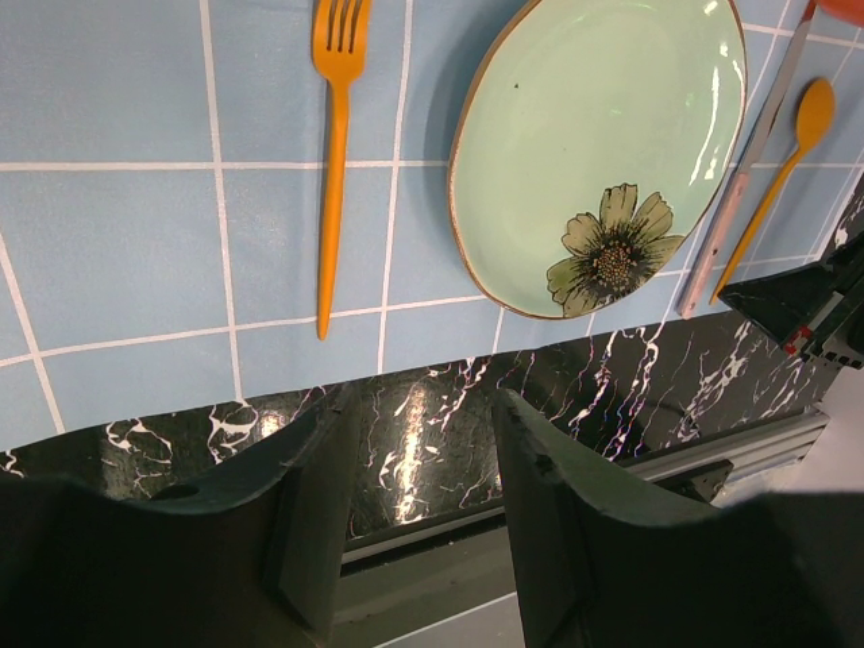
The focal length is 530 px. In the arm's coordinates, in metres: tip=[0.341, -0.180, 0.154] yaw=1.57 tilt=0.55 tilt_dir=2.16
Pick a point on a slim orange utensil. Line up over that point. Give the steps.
Slim orange utensil: at (340, 30)
Spot straight below the gripper: (298, 228)
Offset right in the image ~ 0.026 m
Offset up in the image ~ 0.084 m
Image right, in the arm's axes = (cos(yaw), sin(yaw)) = (cos(1.57), sin(1.57)) = (0.001, 1.000)
Image up, in the arm's axes = (-sin(yaw), cos(yaw)) = (-1.000, 0.001)
Move = offset right * image right + offset up * image up = 0.026 * (0.001, 1.000) + 0.084 * (-1.000, 0.001) = (-0.084, 0.026) m
Target = tip + move = (0.341, -0.180) + (-0.084, 0.026) = (0.257, -0.154) m
Length of the move = sqrt((-0.084)**2 + 0.026**2) = 0.088 m
Already lined up (within 0.02 m)? 0.088 >= 0.02, so no
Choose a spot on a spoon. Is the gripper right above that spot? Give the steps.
Spoon: at (817, 104)
Spot straight below the gripper: (298, 228)
Offset right in the image ~ 0.369 m
Offset up in the image ~ 0.035 m
Image right, in the arm's axes = (cos(yaw), sin(yaw)) = (cos(1.57), sin(1.57)) = (0.001, 1.000)
Image up, in the arm's axes = (-sin(yaw), cos(yaw)) = (-1.000, 0.001)
Move = offset right * image right + offset up * image up = 0.369 * (0.001, 1.000) + 0.035 * (-1.000, 0.001) = (-0.035, 0.369) m
Target = tip + move = (0.341, -0.180) + (-0.035, 0.369) = (0.306, 0.189) m
Length of the move = sqrt((-0.035)**2 + 0.369**2) = 0.371 m
Lined up (within 0.02 m)? 0.371 >= 0.02, so no
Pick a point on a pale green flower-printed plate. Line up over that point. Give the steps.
Pale green flower-printed plate: at (604, 111)
Spot straight below the gripper: (298, 228)
Offset right in the image ~ 0.171 m
Offset up in the image ~ 0.043 m
Image right, in the arm's axes = (cos(yaw), sin(yaw)) = (cos(1.57), sin(1.57)) = (0.001, 1.000)
Image up, in the arm's axes = (-sin(yaw), cos(yaw)) = (-1.000, 0.001)
Move = offset right * image right + offset up * image up = 0.171 * (0.001, 1.000) + 0.043 * (-1.000, 0.001) = (-0.043, 0.171) m
Target = tip + move = (0.341, -0.180) + (-0.043, 0.171) = (0.298, -0.009) m
Length of the move = sqrt((-0.043)**2 + 0.171**2) = 0.176 m
Already lined up (within 0.02 m)? 0.176 >= 0.02, so no
